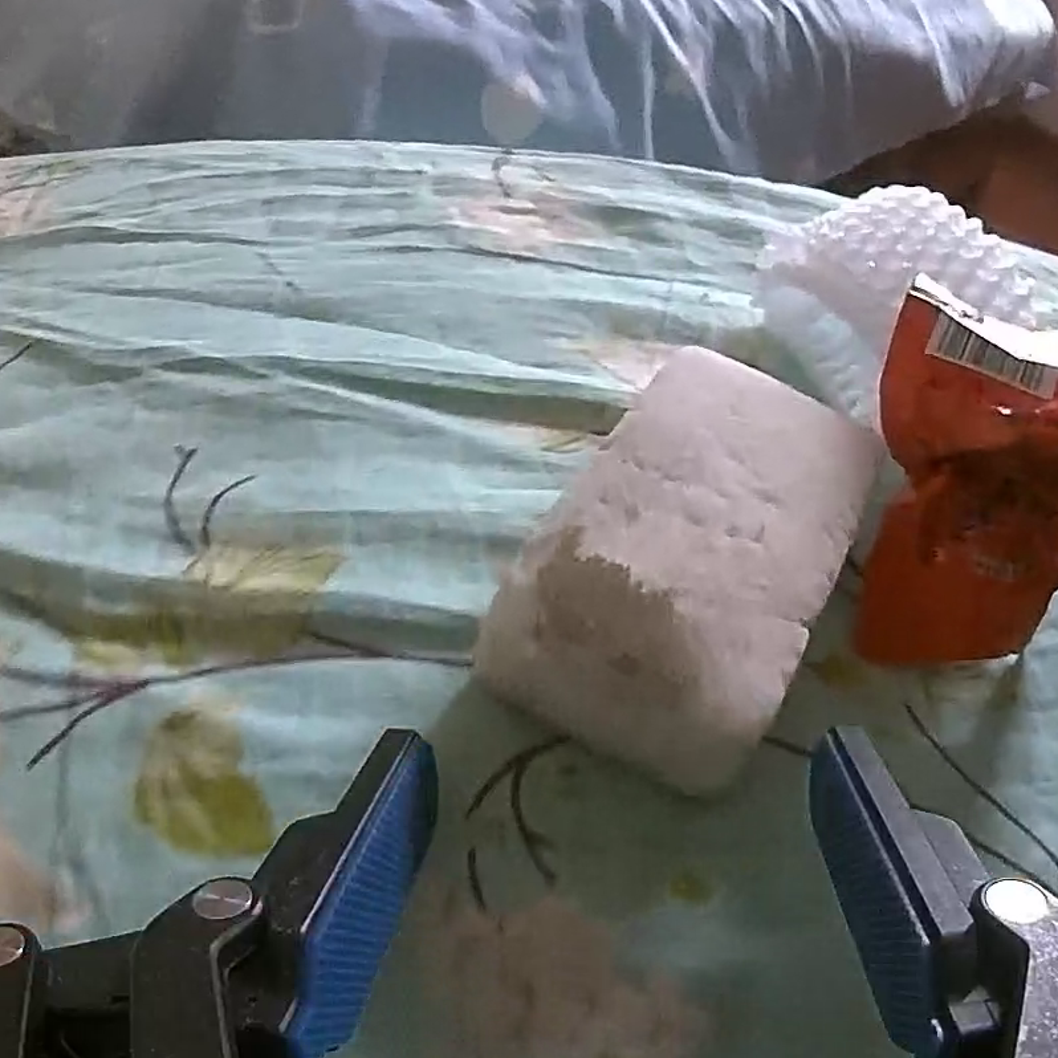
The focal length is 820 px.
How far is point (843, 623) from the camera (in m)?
0.16
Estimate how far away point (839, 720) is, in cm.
14.7
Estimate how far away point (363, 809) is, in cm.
9.5
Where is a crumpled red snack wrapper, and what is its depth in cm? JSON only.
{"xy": [1004, 484], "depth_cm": 15.1}
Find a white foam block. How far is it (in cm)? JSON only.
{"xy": [674, 580], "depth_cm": 12.5}
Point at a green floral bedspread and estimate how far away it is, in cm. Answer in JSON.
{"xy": [153, 406], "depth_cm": 16.5}
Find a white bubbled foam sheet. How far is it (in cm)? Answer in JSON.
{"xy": [900, 253], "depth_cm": 17.9}
